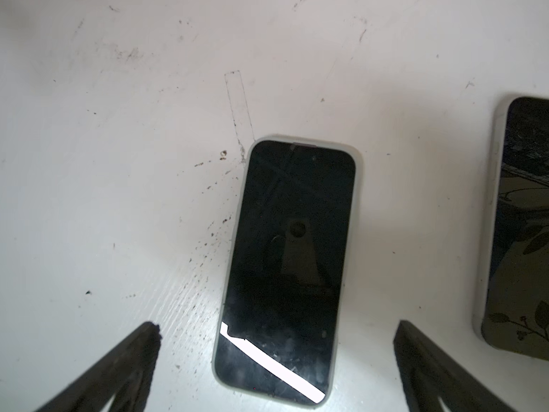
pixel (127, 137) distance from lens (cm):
18.1
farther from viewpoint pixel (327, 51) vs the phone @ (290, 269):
pixel (327, 51)
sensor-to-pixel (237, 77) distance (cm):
17.9
